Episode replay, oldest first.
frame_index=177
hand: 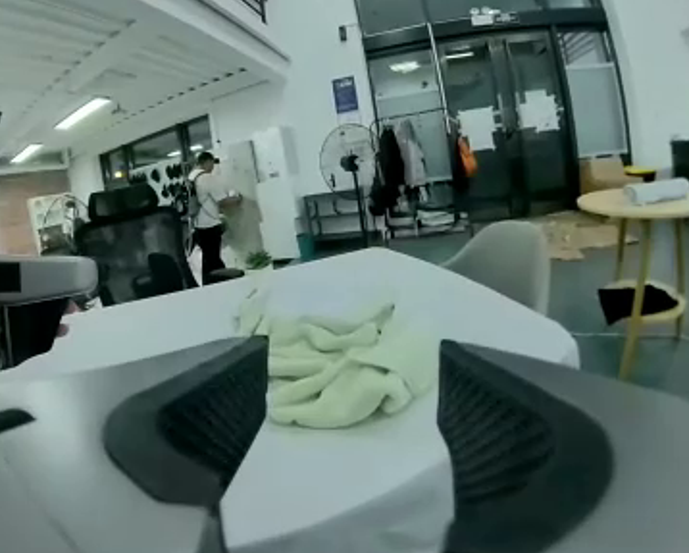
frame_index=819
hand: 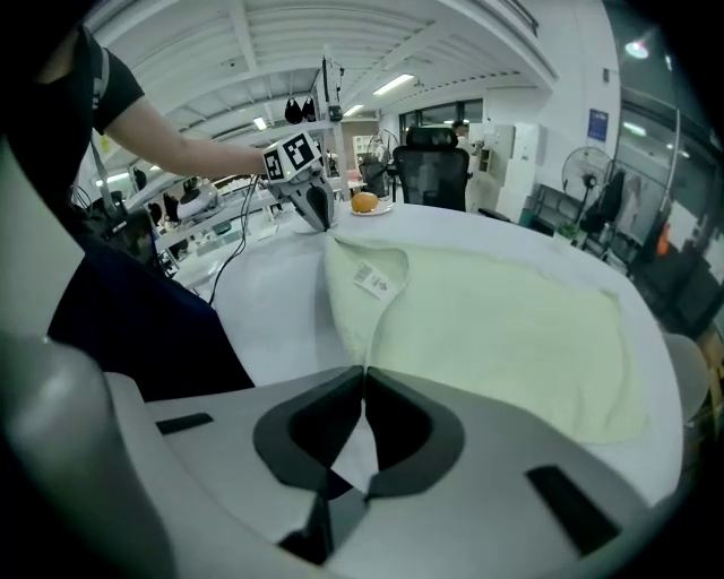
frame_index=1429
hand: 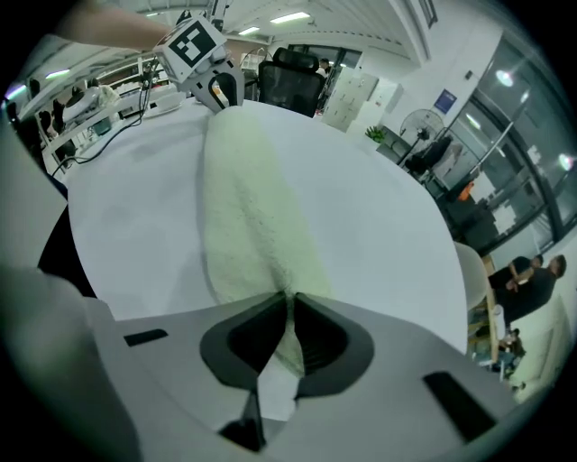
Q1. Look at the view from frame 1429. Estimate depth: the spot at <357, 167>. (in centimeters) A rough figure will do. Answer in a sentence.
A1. It's 29 centimeters away.

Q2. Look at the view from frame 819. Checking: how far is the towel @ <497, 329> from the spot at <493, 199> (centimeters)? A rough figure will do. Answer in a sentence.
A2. My estimate is 344 centimeters.

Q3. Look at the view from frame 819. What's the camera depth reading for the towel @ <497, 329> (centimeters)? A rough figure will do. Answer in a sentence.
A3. It's about 19 centimeters away.

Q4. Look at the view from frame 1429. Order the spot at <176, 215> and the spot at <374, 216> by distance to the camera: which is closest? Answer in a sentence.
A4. The spot at <176, 215> is closer to the camera.

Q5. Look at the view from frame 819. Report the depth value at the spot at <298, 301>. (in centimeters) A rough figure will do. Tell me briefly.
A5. Depth: 27 centimeters.

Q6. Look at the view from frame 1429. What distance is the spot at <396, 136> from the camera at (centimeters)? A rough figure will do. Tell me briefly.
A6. Looks like 200 centimeters.

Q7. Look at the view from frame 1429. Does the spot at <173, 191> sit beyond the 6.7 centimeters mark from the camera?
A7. Yes

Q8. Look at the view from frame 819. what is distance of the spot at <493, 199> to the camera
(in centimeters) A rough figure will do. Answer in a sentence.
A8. I'd estimate 239 centimeters.

